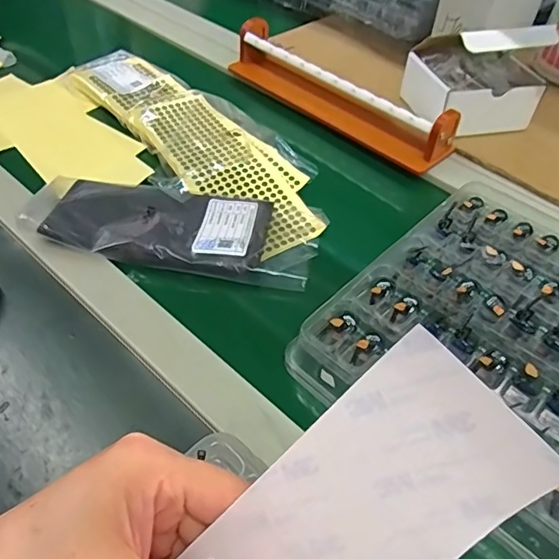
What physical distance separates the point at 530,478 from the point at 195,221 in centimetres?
36.2

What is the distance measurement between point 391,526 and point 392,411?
3.9cm

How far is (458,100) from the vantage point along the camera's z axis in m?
0.548

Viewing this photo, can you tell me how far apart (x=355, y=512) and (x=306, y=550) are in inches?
0.92

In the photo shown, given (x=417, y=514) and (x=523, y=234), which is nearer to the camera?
(x=417, y=514)

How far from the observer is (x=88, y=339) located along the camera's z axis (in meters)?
0.389

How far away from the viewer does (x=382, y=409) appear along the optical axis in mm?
168

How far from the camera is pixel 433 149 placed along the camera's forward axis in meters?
0.525

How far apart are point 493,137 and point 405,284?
27.4 centimetres

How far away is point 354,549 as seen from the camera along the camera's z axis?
17.4cm

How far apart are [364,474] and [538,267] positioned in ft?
1.076

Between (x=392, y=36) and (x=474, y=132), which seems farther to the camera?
(x=392, y=36)

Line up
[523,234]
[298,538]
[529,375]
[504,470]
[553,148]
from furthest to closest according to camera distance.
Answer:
1. [553,148]
2. [523,234]
3. [529,375]
4. [298,538]
5. [504,470]

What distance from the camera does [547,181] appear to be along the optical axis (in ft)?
1.768

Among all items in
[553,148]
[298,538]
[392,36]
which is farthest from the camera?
[392,36]

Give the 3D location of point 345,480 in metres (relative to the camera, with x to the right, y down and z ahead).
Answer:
(0.022, 0.067, 0.174)

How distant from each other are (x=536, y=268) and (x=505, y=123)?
227mm

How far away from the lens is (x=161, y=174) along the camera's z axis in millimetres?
519

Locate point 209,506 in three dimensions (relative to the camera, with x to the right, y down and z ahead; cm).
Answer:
(-2.5, 8.1, 18.6)

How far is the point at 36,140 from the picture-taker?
56.3 centimetres

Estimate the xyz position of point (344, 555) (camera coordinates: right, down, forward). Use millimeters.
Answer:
(22, 93, 176)

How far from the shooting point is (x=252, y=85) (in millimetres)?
667

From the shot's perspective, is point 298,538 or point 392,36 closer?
point 298,538
